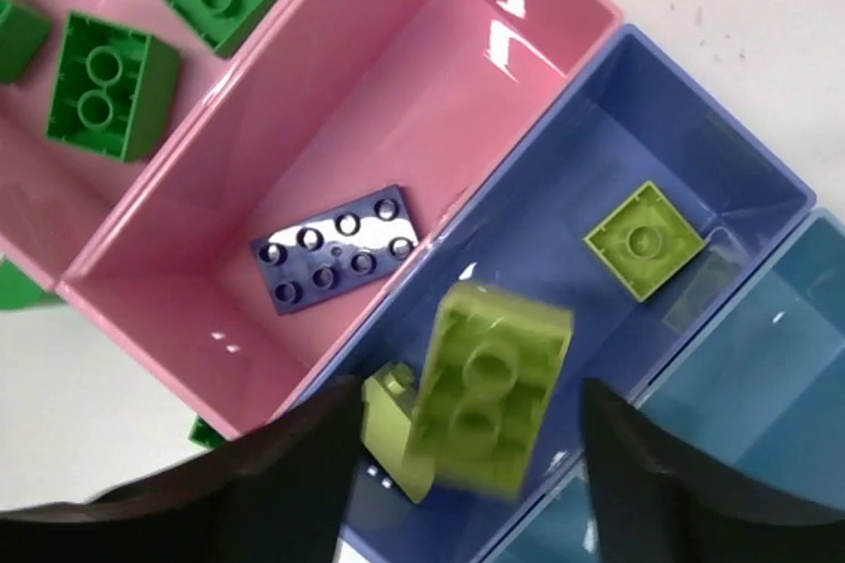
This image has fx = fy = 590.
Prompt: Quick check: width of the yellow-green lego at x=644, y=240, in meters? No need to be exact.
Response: About 0.03 m

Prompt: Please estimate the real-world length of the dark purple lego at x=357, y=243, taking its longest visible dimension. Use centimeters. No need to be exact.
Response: About 6 cm

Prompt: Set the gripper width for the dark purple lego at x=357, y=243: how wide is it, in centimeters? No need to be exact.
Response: About 3 cm

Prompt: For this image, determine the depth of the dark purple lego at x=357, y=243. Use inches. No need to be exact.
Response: About 9 in

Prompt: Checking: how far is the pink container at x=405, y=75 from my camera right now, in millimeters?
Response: About 228 mm

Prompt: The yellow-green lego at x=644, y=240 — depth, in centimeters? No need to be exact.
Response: About 22 cm

